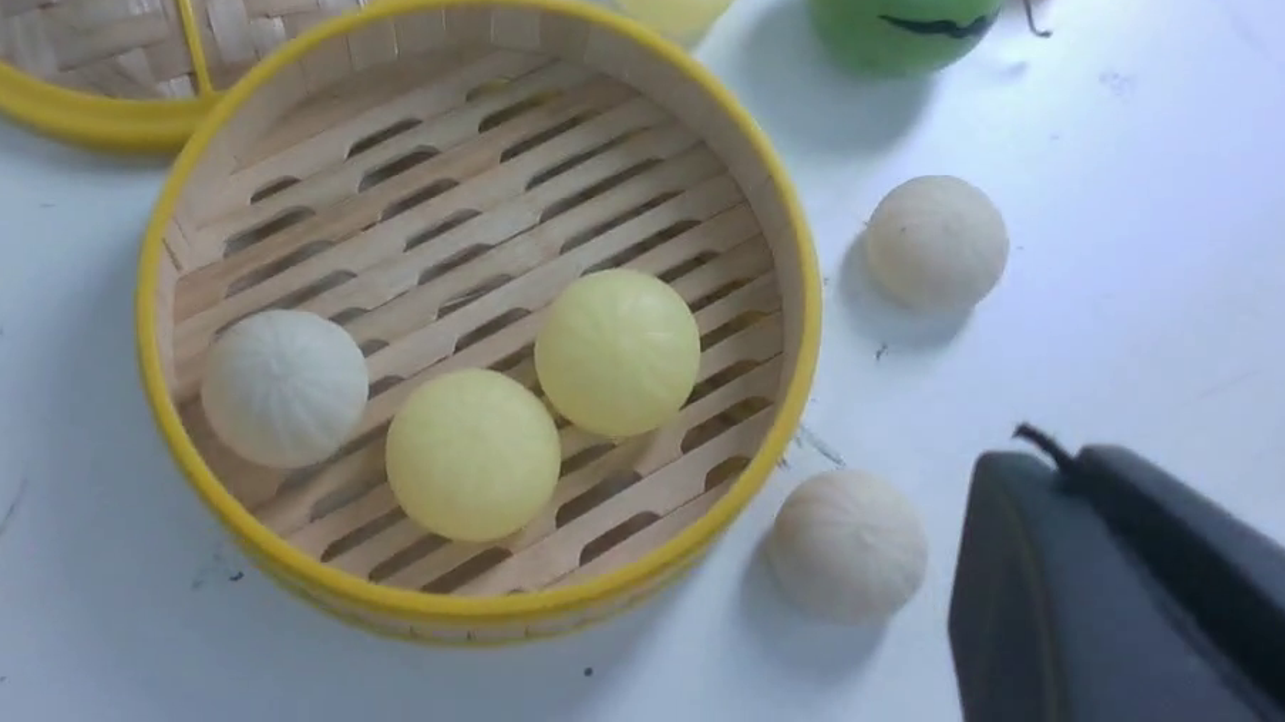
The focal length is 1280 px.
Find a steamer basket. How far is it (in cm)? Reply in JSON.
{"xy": [148, 325], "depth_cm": 39.9}
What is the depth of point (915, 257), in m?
0.464
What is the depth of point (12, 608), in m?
0.427
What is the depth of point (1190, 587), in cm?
9.3
